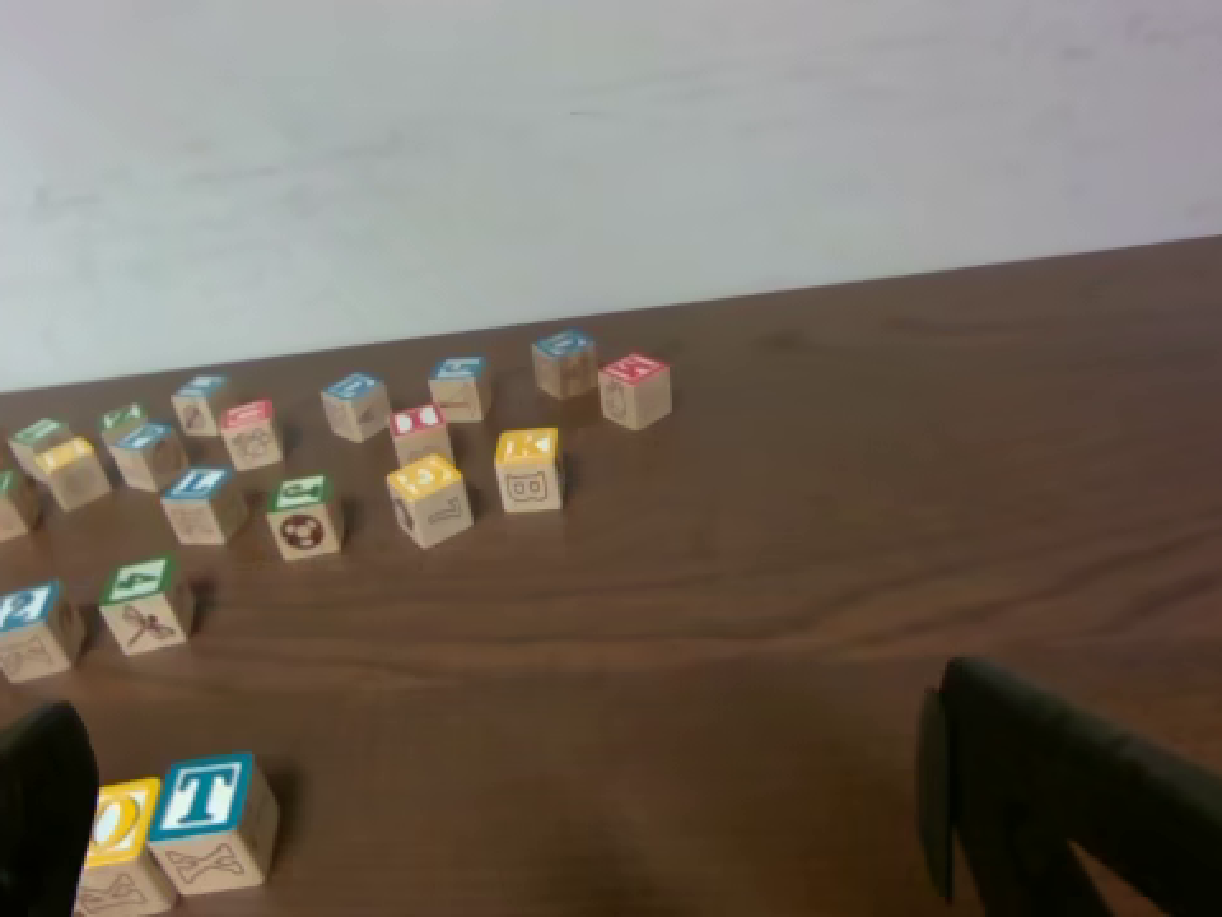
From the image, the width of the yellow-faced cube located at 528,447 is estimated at 31 mm.
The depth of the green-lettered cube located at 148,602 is 365 mm.
